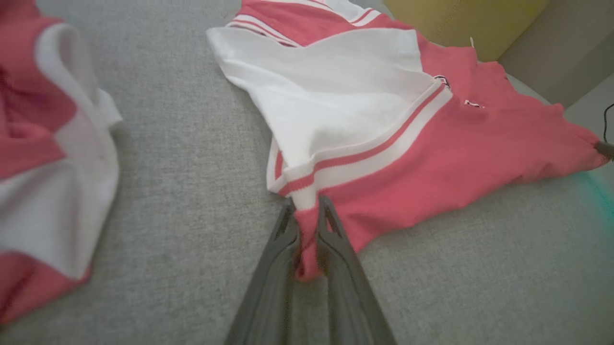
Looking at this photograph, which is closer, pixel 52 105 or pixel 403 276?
pixel 52 105

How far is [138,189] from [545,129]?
0.335 m

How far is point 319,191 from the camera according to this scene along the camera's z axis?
0.105m

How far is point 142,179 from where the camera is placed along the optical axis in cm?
9.1

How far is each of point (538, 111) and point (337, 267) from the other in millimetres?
308

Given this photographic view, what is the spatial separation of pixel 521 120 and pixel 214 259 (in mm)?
287

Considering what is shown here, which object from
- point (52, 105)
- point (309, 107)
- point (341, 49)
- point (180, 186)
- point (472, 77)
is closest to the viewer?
point (52, 105)

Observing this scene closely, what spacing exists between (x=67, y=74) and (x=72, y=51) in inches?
0.46

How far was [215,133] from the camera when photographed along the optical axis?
114mm

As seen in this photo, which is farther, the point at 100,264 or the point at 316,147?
the point at 316,147

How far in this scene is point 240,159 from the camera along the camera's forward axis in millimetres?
111

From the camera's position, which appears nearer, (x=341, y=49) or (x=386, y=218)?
(x=386, y=218)

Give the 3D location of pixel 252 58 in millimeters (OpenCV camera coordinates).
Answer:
(-34, -75, 140)

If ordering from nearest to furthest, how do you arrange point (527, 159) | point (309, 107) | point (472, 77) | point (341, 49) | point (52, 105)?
1. point (52, 105)
2. point (309, 107)
3. point (341, 49)
4. point (527, 159)
5. point (472, 77)

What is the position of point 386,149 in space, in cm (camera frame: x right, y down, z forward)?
(4.2, -1.8, 12.6)

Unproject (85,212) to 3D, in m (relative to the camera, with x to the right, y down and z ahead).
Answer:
(-0.069, 0.009, 0.069)

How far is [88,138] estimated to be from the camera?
0.072 meters

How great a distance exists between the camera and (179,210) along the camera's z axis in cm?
9.0

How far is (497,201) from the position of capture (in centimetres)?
17.0

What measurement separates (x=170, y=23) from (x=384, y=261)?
20.1 cm

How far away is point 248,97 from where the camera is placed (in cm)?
13.6

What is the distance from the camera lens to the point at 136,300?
0.238 ft

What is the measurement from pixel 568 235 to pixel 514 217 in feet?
0.253
